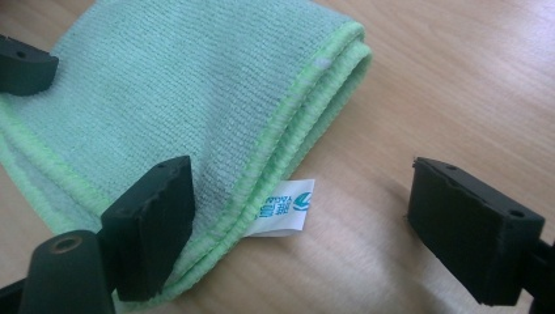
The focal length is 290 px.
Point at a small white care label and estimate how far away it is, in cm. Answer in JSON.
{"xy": [278, 221], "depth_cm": 8.5}
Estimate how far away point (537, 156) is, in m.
0.111
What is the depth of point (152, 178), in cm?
7.2
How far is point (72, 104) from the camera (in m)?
0.105
